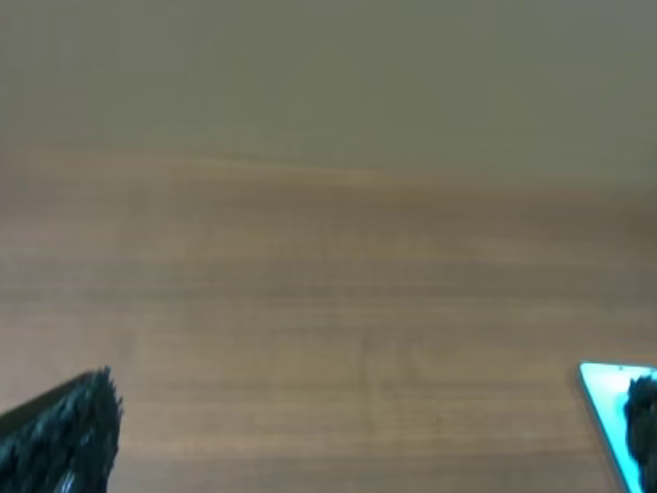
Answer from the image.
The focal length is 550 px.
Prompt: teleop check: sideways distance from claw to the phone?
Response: 16.7 centimeters to the right, approximately.

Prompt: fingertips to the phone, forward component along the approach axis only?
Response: The phone: 24.2 centimeters.

